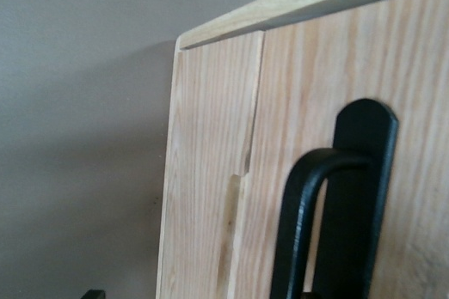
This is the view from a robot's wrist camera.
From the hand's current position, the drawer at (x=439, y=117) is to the right.
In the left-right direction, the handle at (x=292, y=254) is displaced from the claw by 4 cm right.
